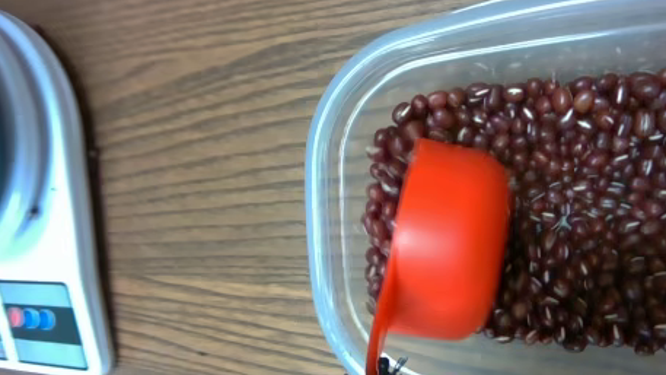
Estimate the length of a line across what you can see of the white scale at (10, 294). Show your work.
Actual size ≈ 21.2 cm
Edges: (16, 19), (16, 369)
Size in pixels = 369 − 19 = 350 px
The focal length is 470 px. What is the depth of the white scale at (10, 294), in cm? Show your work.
Distance from the camera = focal length × actual size ÷ size in pixels = 470 × 21.2 ÷ 350 = 28.5 cm
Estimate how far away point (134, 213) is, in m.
0.270
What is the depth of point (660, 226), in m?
0.151
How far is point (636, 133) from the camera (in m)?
0.148
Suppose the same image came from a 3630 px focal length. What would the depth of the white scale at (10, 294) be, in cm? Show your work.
Distance from the camera = focal length × actual size ÷ size in pixels = 3630 × 21.2 ÷ 350 = 219.9 cm
